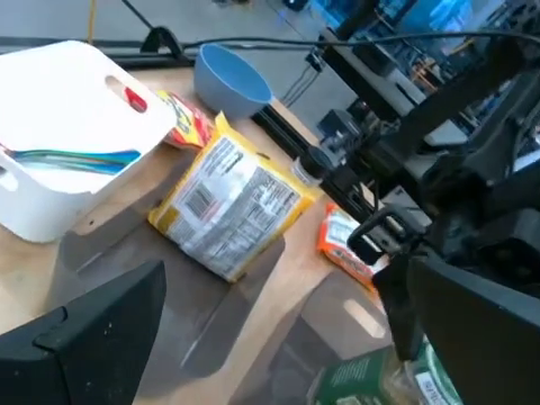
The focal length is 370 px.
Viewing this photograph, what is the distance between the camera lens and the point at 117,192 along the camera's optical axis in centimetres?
39.0

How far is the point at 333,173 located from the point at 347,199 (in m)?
0.056

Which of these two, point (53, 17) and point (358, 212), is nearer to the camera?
point (358, 212)

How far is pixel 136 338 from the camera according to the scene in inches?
3.32

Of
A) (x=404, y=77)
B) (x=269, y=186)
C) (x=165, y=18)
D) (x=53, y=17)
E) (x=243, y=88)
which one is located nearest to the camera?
(x=269, y=186)

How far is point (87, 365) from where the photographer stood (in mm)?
65

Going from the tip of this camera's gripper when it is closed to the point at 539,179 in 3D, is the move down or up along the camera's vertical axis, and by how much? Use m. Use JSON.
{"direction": "up", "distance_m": 0.039}

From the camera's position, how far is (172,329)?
1.068 feet

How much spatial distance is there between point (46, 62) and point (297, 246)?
380 millimetres

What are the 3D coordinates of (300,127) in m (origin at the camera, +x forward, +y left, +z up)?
(0.843, -0.069, 0.171)

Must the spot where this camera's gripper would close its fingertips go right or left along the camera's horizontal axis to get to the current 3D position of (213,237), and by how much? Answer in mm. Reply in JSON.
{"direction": "left", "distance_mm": 62}

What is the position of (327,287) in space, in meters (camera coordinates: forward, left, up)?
(0.411, -0.064, -0.095)

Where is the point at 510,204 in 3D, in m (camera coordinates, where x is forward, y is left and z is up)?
(0.318, -0.203, -0.002)

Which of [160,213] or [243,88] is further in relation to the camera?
[243,88]

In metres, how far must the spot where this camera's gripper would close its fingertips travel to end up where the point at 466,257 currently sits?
0.236

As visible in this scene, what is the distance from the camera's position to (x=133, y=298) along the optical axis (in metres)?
0.083

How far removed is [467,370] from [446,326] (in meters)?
0.010

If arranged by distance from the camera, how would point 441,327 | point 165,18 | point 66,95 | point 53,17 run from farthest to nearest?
point 165,18
point 53,17
point 66,95
point 441,327

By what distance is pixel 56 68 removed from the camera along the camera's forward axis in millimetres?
370

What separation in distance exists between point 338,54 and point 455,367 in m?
1.069

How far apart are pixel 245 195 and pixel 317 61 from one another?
0.916m

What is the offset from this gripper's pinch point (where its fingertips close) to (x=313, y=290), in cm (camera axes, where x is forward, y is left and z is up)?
(29.9, -4.4, -7.8)

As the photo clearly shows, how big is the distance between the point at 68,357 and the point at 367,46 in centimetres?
115.4

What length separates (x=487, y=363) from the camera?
78 mm

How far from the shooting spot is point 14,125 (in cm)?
35.1

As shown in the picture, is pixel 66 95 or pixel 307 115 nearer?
pixel 66 95

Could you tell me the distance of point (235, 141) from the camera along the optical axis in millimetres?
345
